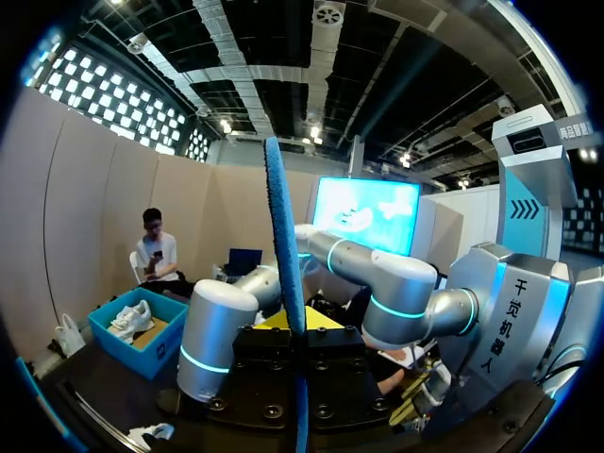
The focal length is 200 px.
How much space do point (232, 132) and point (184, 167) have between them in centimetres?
515.3

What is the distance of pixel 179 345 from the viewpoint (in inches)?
23.98

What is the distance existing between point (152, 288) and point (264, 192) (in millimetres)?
1691

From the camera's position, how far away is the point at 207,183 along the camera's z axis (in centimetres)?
256.6

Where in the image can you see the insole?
(286, 282)

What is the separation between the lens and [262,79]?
12.495 ft

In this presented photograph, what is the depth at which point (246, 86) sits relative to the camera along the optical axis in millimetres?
3830

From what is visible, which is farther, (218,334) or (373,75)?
(373,75)

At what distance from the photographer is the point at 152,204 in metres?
1.982

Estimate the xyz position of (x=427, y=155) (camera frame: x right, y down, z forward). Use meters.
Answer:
(4.127, -2.467, 5.224)

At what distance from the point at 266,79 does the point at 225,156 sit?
12.427ft

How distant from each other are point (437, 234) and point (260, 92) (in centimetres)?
505.3

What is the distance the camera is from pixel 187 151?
18.331ft

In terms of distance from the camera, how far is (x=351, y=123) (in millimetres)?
5059

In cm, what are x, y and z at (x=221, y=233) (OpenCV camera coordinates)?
(-106.3, 3.6, 253.9)

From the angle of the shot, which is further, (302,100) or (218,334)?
(302,100)

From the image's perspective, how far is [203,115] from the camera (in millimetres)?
5309

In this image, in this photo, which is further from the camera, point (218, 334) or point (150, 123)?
point (150, 123)
